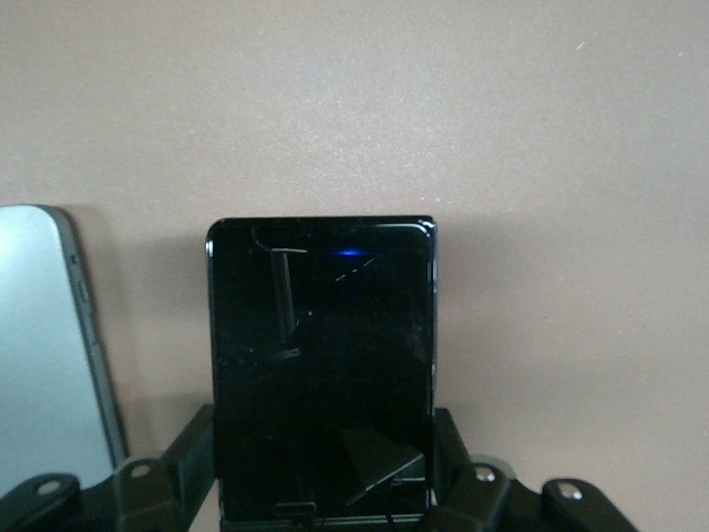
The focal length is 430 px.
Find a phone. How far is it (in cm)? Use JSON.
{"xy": [324, 302], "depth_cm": 12.9}
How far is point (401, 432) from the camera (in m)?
0.13
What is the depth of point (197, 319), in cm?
16.8
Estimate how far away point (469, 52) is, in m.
0.15
